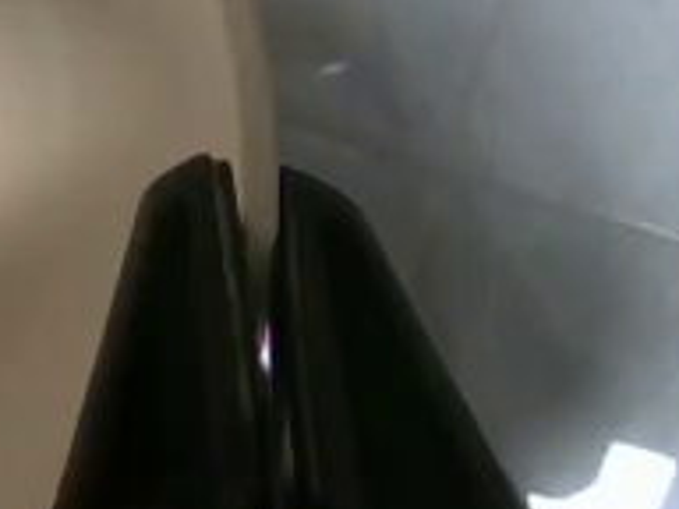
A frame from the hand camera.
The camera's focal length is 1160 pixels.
viewer distance to point (x=595, y=362): 678 millimeters.
point (x=553, y=37) → point (x=436, y=129) length: 78 millimeters.
point (x=447, y=217) depth value: 666 millimeters.
more distant: point (x=475, y=129) or point (x=86, y=203): Point (x=475, y=129).
d(point (x=86, y=203), point (x=475, y=129)): 511 millimeters.
Euclidean point (x=447, y=217)–point (x=595, y=362): 116 millimeters.
